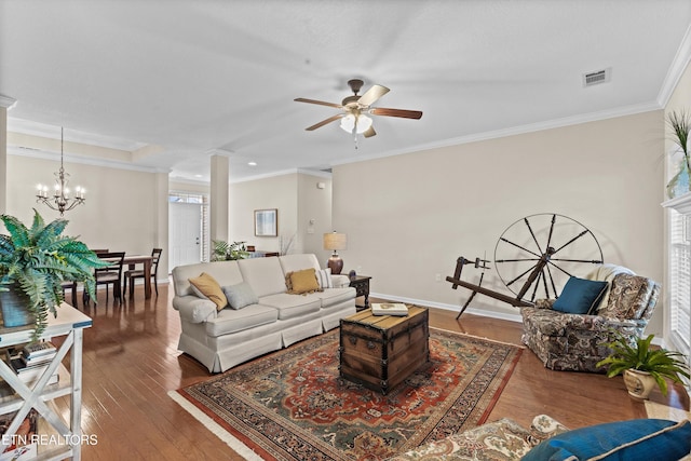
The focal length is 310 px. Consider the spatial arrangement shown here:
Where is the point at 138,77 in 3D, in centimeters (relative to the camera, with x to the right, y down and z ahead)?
(-197, -146, 299)

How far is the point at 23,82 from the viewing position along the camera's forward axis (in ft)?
10.1

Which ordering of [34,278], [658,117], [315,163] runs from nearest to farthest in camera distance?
[34,278], [658,117], [315,163]

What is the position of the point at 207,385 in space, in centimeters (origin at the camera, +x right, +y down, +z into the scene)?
(-115, 129, 262)

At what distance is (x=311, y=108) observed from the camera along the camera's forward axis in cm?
376

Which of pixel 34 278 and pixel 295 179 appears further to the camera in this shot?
pixel 295 179

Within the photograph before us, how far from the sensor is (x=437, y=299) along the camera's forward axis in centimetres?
521

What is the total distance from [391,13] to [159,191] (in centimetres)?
690

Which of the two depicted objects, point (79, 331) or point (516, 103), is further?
point (516, 103)

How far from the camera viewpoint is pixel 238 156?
605 centimetres

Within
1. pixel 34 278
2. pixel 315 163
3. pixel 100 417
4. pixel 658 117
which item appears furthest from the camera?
pixel 315 163

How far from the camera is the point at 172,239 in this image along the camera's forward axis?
8.21 m

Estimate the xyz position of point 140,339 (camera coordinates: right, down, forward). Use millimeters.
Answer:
(-2403, 1281, 3697)

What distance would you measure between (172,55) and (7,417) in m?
2.63

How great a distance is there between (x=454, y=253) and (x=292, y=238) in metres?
3.83

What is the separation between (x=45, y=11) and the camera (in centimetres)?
211

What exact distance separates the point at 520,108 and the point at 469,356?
292cm

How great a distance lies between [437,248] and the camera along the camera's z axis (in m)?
5.22

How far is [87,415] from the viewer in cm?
221

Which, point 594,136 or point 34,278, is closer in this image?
point 34,278

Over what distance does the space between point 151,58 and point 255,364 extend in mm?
2882

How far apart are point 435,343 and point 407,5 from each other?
319 cm

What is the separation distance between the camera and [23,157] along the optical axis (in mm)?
5637
